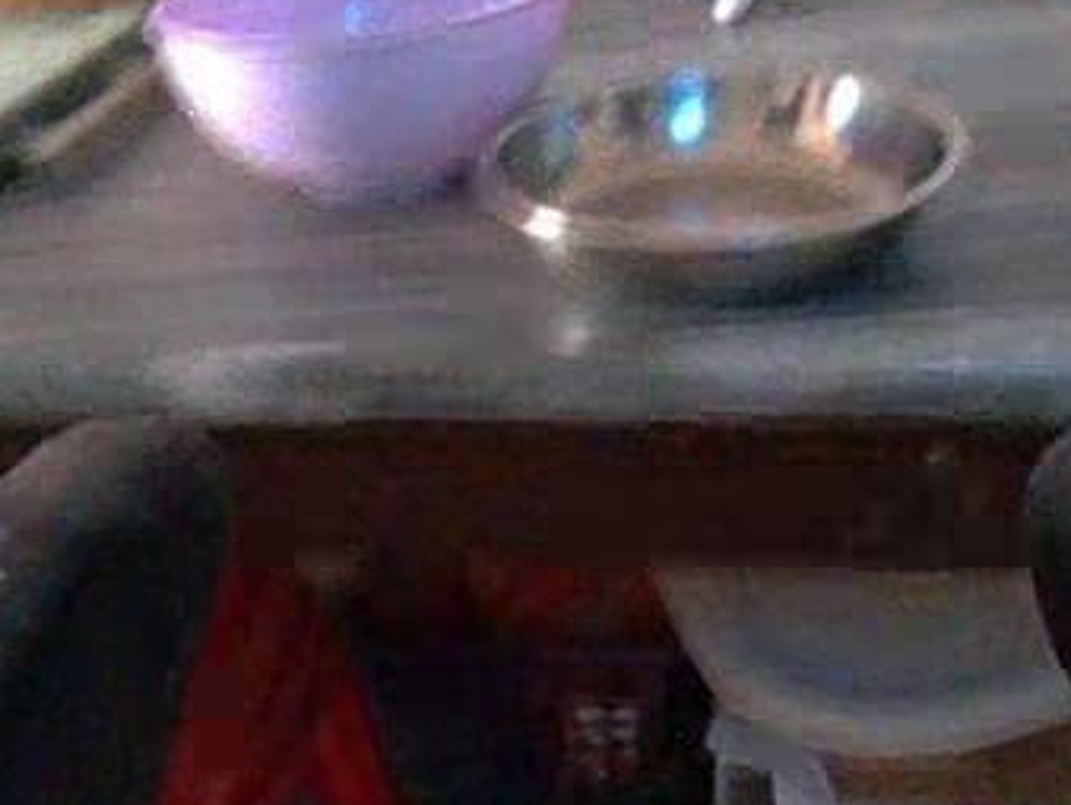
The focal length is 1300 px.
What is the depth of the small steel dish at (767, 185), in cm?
35.5
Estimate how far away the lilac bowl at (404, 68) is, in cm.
40.6
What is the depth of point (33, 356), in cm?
34.4
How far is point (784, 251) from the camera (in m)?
0.331
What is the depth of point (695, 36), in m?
0.542
